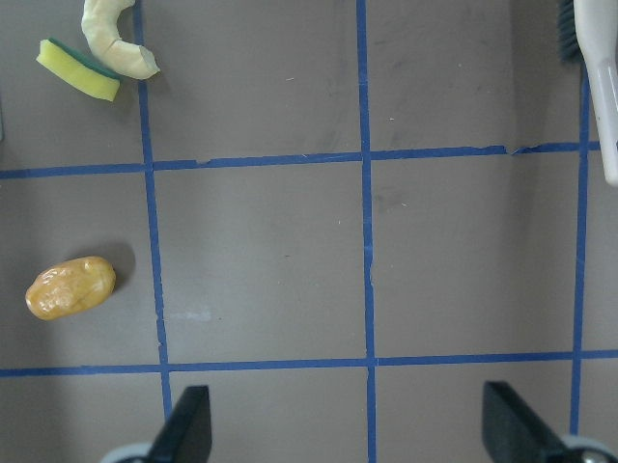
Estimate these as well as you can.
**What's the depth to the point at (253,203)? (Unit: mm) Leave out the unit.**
505

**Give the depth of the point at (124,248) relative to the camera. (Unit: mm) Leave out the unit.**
517

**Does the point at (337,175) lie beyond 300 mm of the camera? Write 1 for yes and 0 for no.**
1

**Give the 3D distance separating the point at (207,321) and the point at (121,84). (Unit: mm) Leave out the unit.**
285

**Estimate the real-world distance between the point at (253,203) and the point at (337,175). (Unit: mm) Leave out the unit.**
99

